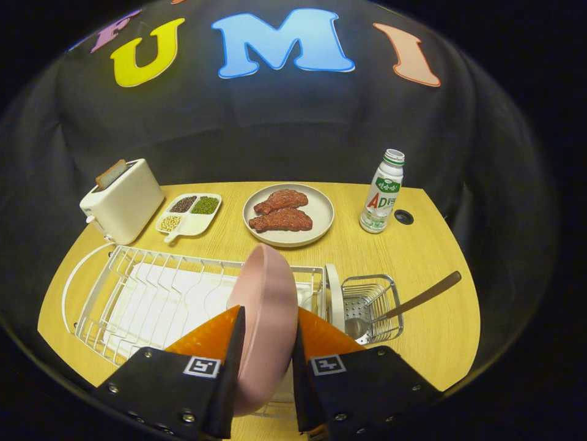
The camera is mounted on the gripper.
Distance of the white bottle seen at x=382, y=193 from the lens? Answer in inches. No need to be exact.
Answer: Around 13 inches.
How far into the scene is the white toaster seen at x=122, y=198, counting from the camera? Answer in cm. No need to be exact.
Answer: Depth: 36 centimetres.
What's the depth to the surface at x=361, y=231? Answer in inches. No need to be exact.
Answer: Roughly 17 inches.
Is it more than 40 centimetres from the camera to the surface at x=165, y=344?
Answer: No.
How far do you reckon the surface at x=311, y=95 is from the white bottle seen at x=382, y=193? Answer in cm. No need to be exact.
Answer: That's roughly 34 centimetres.
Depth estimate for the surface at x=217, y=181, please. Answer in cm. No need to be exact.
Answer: The surface at x=217, y=181 sits about 64 centimetres away.
